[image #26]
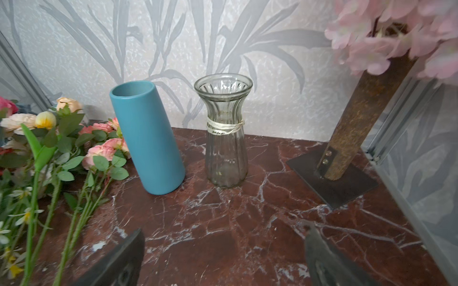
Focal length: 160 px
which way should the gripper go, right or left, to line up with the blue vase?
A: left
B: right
A

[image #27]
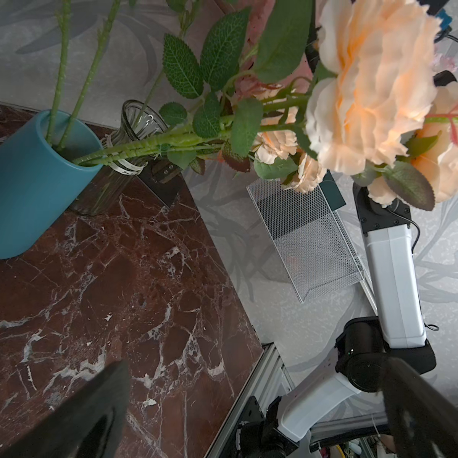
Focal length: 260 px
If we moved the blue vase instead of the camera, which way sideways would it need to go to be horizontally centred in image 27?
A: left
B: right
B

